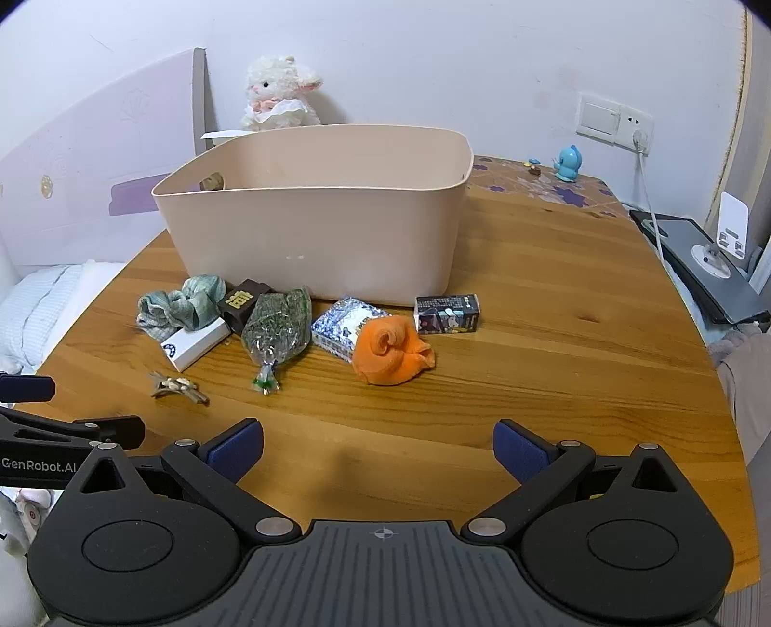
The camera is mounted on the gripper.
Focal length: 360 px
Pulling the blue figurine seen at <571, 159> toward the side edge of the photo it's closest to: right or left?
Right.
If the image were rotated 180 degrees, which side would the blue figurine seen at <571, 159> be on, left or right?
Left.
